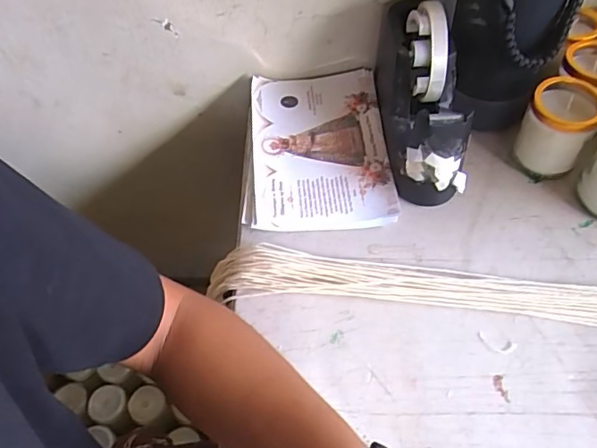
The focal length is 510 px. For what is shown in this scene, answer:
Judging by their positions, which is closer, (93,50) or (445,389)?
(445,389)

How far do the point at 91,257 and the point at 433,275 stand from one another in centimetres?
28.1

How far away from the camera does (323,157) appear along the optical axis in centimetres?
53.2

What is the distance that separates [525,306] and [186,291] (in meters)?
0.28

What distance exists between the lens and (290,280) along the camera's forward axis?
44.3cm

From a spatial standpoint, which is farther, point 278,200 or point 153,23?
point 153,23

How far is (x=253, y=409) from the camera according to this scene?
0.31 metres

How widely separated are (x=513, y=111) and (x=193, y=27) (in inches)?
14.09

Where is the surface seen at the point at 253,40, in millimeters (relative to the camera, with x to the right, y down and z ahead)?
(-53, -213, 582)

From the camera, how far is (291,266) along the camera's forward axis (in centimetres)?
44.8

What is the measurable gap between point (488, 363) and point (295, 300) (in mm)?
161

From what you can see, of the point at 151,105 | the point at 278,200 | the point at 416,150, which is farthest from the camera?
the point at 151,105

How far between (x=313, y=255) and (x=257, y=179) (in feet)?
0.34

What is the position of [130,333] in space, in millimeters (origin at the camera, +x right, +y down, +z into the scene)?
(-106, 68, 320)

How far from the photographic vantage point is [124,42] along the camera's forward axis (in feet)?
1.90

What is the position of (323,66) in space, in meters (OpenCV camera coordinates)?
(0.030, -0.191, 0.610)

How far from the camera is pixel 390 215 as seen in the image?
47.4 cm

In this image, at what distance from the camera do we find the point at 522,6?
0.42 m

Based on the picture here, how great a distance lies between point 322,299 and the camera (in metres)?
0.44

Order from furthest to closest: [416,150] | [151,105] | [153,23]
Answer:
[151,105], [153,23], [416,150]

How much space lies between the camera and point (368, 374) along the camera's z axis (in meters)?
0.40

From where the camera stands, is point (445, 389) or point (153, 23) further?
point (153, 23)

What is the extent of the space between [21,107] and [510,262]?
24.04 inches
